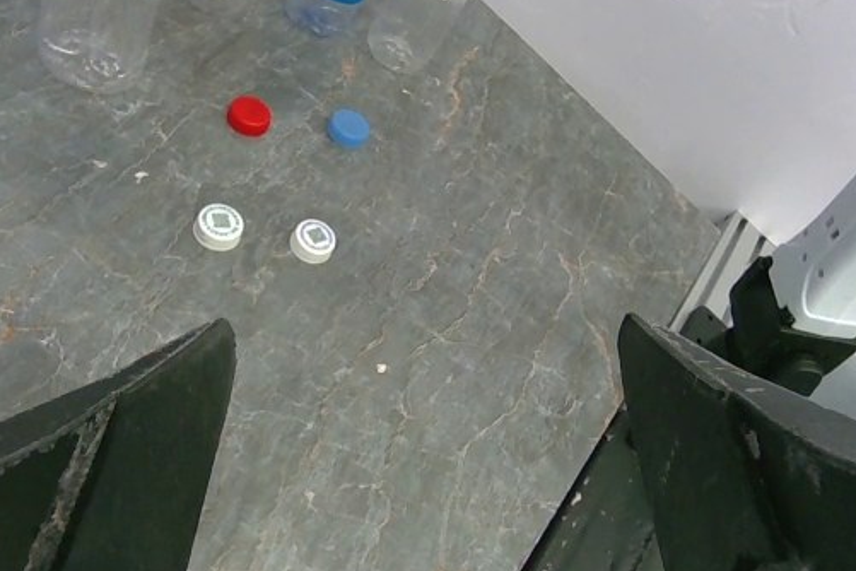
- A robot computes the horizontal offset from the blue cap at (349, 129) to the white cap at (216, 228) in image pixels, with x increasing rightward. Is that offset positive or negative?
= negative
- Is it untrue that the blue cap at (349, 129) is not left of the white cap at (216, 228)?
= no
